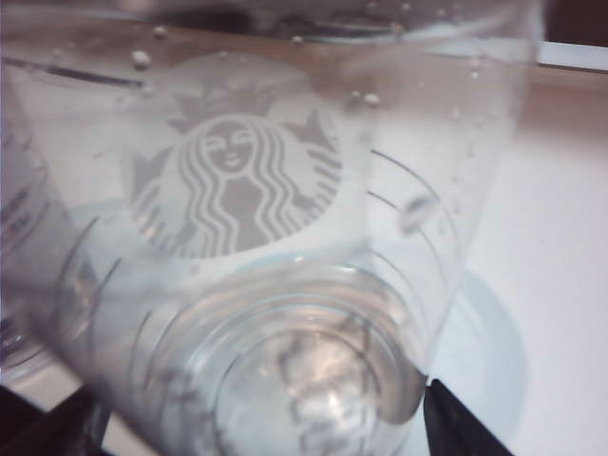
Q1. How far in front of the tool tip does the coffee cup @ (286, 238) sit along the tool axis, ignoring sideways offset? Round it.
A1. Roughly 0.12 m.

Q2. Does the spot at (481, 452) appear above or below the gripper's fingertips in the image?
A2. Below.

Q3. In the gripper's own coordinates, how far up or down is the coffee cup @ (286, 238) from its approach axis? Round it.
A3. Down by 0.04 m.

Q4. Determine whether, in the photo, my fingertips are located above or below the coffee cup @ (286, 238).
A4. Below.

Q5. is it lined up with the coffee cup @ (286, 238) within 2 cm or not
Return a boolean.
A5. False

